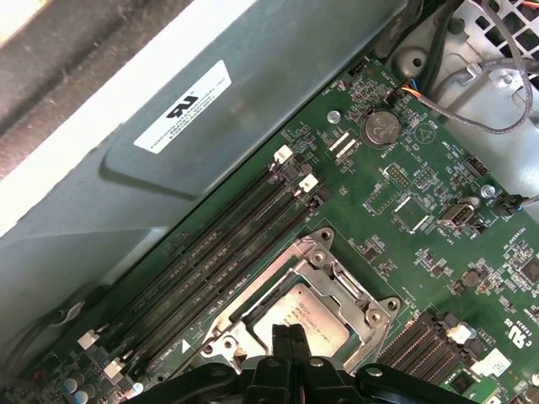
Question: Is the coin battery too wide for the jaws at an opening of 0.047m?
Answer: No

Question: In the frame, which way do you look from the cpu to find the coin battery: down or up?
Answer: Up

